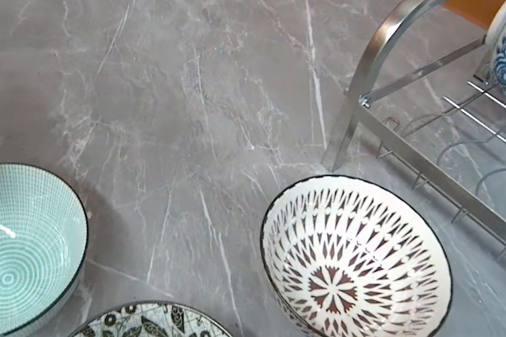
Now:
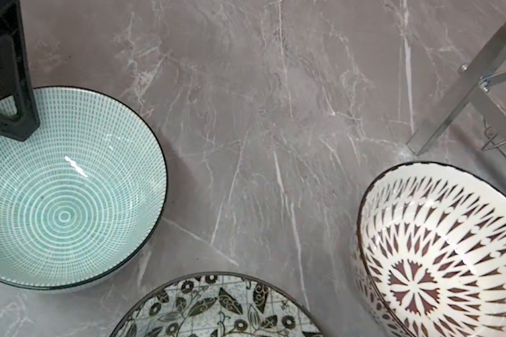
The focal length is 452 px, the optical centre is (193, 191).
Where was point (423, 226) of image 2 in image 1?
[334, 233]
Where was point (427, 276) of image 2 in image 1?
[345, 277]
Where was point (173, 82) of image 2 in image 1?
[104, 144]
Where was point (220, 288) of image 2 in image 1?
[141, 316]
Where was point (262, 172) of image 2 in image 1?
[190, 210]
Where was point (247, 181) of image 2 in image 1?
[177, 221]
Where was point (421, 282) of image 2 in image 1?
[340, 284]
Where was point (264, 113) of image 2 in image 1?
[189, 158]
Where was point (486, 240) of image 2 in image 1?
[387, 235]
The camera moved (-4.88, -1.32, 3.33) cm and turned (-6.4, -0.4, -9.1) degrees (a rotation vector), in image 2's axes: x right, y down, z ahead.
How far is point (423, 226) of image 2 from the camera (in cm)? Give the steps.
Match in image 1: (334, 233)
Lens distortion: small
With the camera's turn undone = (334, 233) rotated by (6.4, 0.4, 9.1) degrees = (332, 205)
Disparity in x = 332 - 423 = -91 px
Pixels from centre = 332 - 193 = 139 px
Depth = (focal length · move right - pixels from centre · move ahead) / disparity = (452 · (-4.88) - 139 · 3.33) / (-91) = (-2205.76 - 462.87) / (-91) = -2668.63 / (-91) = 29.3 cm
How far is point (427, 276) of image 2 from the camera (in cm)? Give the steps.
Match in image 1: (345, 277)
Lens distortion: small, but non-square pixels can throw off triangulation
Depth by eye ≈ 29.2 cm
